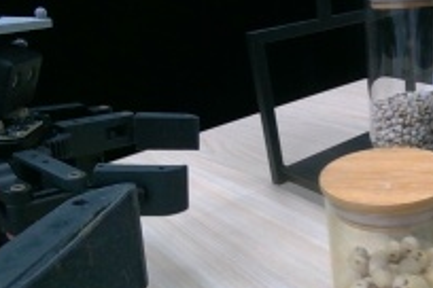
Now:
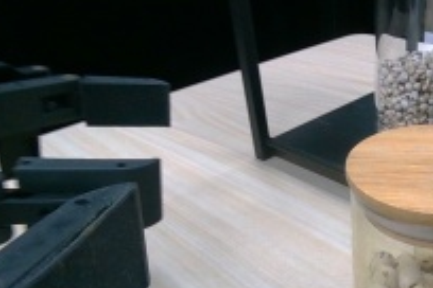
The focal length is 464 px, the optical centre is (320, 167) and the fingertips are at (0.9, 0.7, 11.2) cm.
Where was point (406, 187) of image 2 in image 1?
[358, 188]
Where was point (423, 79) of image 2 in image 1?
[405, 115]
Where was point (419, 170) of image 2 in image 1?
[370, 177]
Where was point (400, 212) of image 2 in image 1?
[350, 204]
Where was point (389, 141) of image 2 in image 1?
[356, 159]
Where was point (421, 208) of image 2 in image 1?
[364, 201]
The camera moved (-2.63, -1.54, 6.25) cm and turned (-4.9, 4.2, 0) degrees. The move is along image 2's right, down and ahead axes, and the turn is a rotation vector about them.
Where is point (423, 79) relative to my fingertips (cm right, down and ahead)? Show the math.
Match in image 1: (405, 115)
Lens distortion: small
With the camera's turn undone = (405, 115) rotated by (4.9, -4.2, 0) degrees = (371, 75)
Parallax in x = 371 - 423 = -52 px
Pixels from centre = 371 - 320 = 51 px
Depth = (focal length * move right - pixels from centre * move ahead) / parallax = (464 * (-2.63) - 51 * 6.25) / (-52) = (-1220.32 - 318.75) / (-52) = -1539.07 / (-52) = 29.6 cm
Right of the camera = (x - centre x) * depth / focal length = (423 - 320) * 29.6 / 464 = 6.6 cm
Down from the camera = (y - centre y) * depth / focal length = (79 - 167) * 29.6 / 464 = -5.6 cm
Offset = (right, down, depth) - fingertips = (6.6, -5.6, 29.6) - (0.9, 0.7, 11.2) = (5.7, -6.3, 18.4) cm
Is that point where the fingertips would close? no
